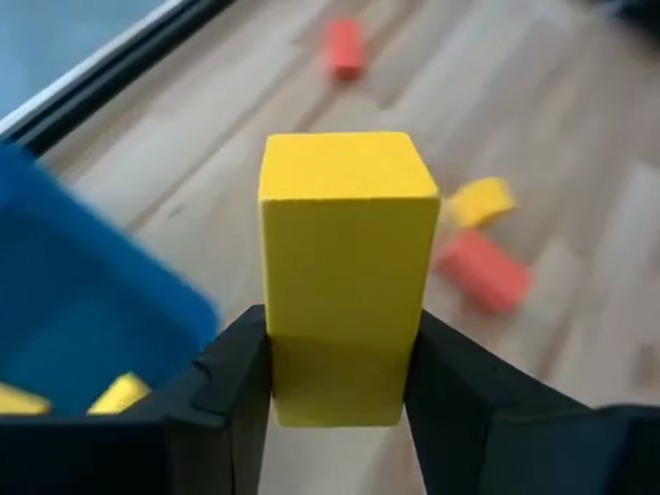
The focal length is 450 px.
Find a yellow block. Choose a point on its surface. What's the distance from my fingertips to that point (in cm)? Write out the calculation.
Where the fingertips would meet: at (335, 329), depth ≈ 11.0 cm
Yellow block: at (348, 193), depth ≈ 7.1 cm
Forward = object depth - fingertip depth = 7.1 - 11.0 = -3.9 cm
Right of the fingertips ≈ -0.2 cm
Down from the fingertips ≈ -2.8 cm
Total distance = sqrt(forward^2 + right^2 + down^2) = sqrt((-3.9)^2 + (-0.2)^2 + (-2.8)^2) = 4.8 cm
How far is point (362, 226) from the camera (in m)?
0.072
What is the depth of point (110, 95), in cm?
35.9
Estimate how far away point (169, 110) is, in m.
0.368
